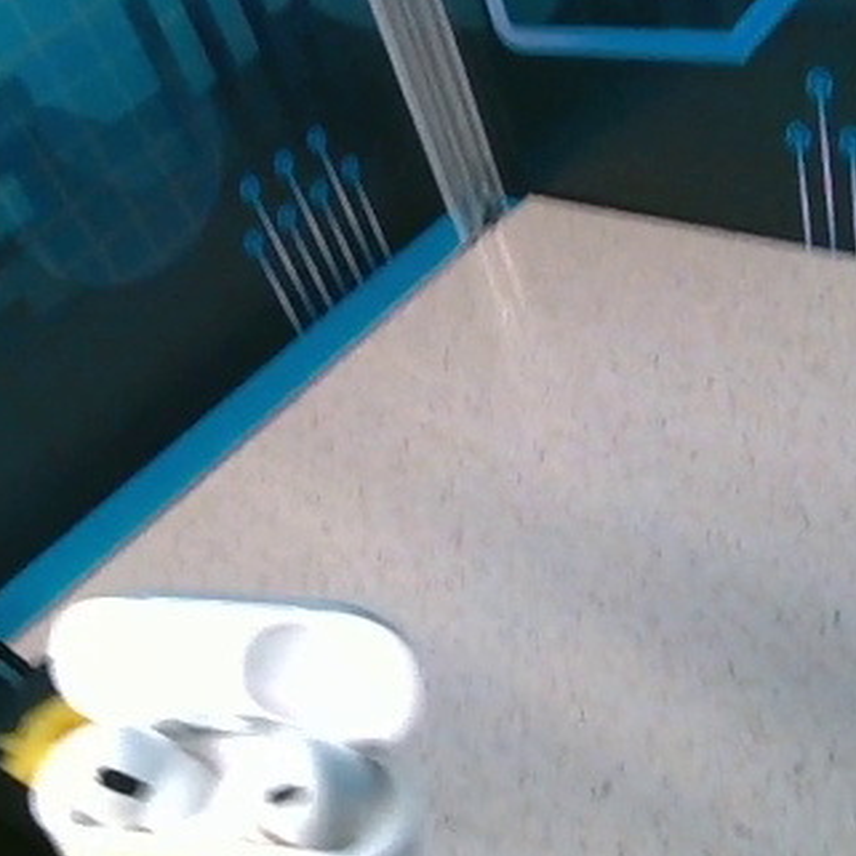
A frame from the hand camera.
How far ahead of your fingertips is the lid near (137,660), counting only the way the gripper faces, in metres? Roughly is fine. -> 0.06
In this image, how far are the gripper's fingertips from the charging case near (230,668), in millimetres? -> 73
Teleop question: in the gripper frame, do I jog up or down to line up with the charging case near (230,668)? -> down
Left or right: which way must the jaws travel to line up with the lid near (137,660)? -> left
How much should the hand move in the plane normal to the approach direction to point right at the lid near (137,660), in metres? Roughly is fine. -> left: 0.04 and down: 0.04
